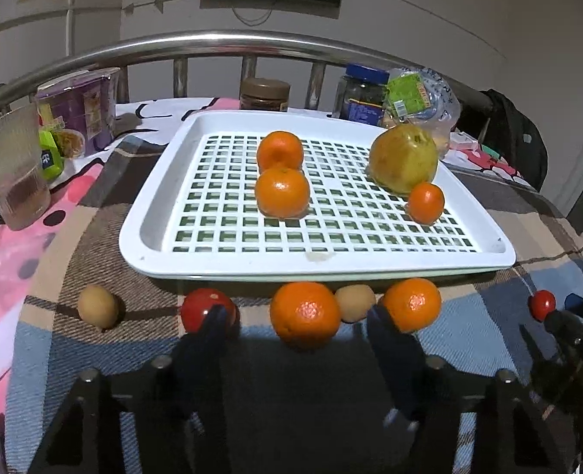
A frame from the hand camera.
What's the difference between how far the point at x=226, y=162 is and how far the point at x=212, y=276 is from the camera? 125 millimetres
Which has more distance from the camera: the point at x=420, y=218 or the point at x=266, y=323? The point at x=420, y=218
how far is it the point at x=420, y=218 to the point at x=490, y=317 110 millimetres
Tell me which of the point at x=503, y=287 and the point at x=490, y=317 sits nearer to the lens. The point at x=490, y=317
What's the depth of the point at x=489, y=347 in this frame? 148 millimetres
